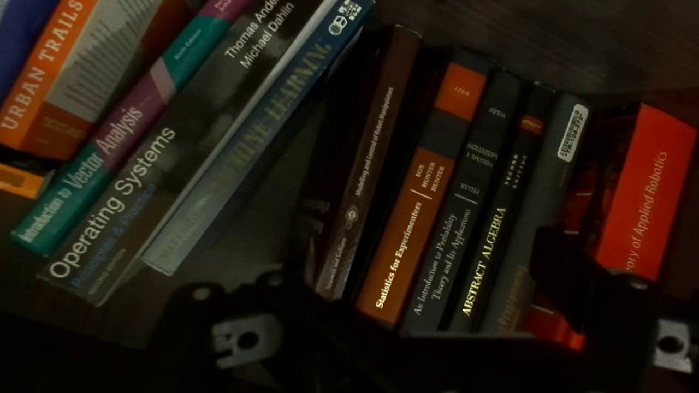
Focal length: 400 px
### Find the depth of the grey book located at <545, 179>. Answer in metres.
about 0.295 m

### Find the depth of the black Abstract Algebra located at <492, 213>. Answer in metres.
about 0.290 m

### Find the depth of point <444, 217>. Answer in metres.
about 0.288 m

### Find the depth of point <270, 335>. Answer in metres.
about 0.115 m

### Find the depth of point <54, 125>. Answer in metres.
about 0.205 m

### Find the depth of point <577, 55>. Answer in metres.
about 0.264 m

